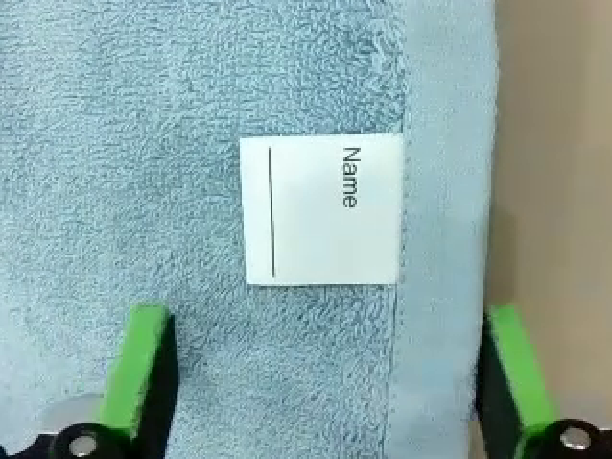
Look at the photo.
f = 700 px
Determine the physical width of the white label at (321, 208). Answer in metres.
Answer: 0.033
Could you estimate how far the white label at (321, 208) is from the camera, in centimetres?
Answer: 14.1
